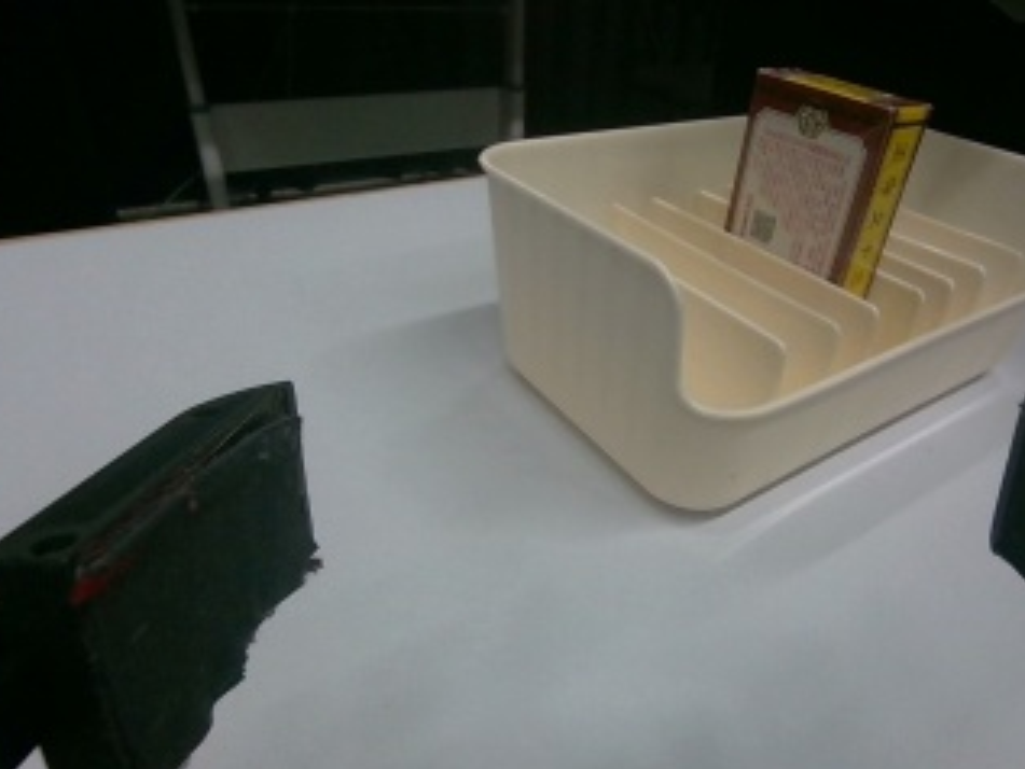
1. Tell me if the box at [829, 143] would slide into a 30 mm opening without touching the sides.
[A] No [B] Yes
A
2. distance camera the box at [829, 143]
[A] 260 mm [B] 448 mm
A
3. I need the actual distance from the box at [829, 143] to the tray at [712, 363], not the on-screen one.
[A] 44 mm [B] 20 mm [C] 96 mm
C
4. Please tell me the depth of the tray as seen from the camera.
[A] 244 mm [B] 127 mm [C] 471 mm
A
